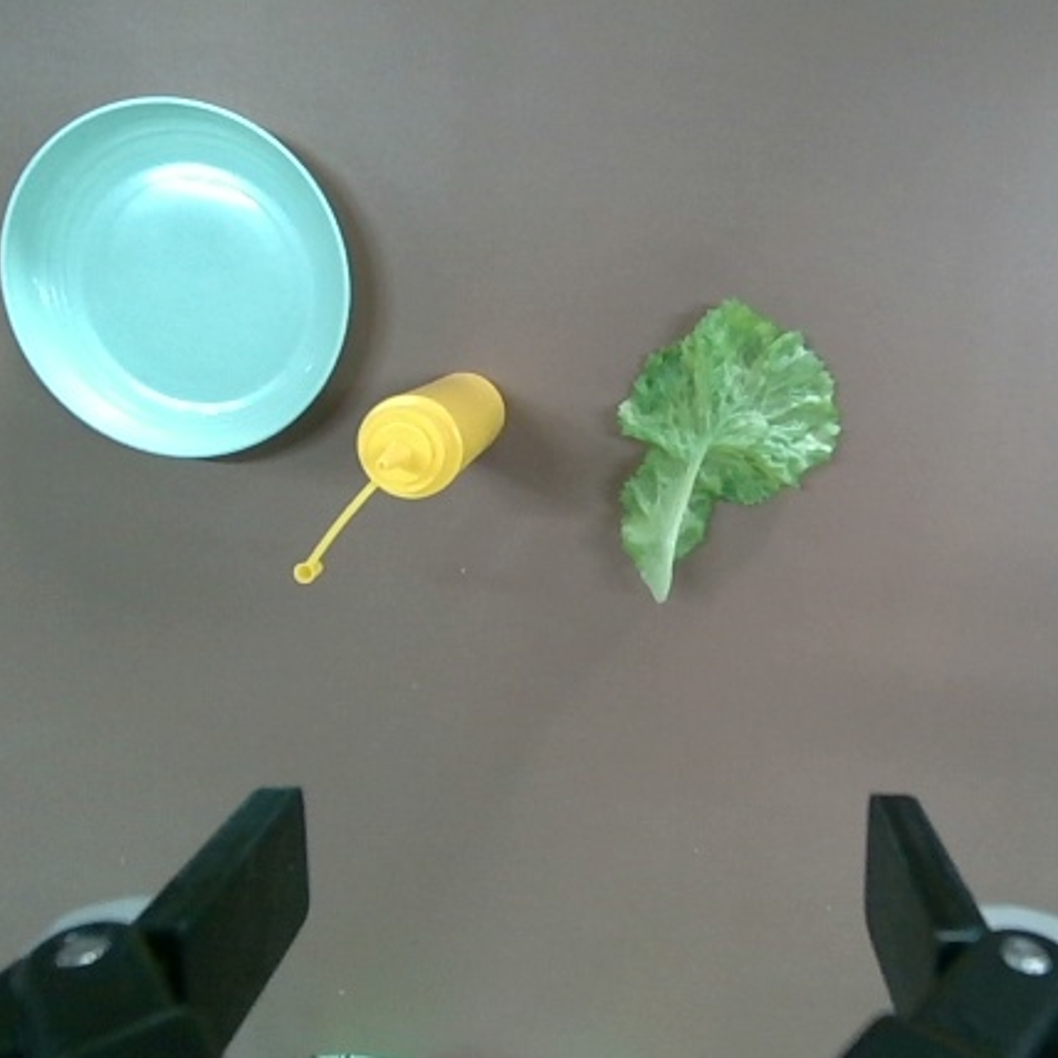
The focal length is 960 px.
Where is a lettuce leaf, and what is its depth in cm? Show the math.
Pixel: (732, 414)
Opposite edges: (624, 507), (807, 349)
Apparent span = sqrt((807 - 624)**2 + (507 - 349)**2) = 242 px
True span ~ 14.0 cm
Distance = focal length * true span / apparent span = 960 * 14.0 / 242 = 55.5 cm
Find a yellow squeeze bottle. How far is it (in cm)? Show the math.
Pixel: (423, 433)
Opposite edges: (358, 430), (407, 499)
Apparent span = sqrt((407 - 358)**2 + (499 - 430)**2) = 85 px
True span ~ 3.7 cm
Distance = focal length * true span / apparent span = 960 * 3.7 / 85 = 41.8 cm
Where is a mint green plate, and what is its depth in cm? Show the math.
Pixel: (171, 248)
Opposite edges: (175, 100), (175, 456)
Apparent span = 456 - 100 = 356 px
True span ~ 19.9 cm
Distance = focal length * true span / apparent span = 960 * 19.9 / 356 = 53.7 cm
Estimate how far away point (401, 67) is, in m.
0.536
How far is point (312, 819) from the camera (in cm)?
62.3
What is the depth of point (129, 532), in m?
0.589
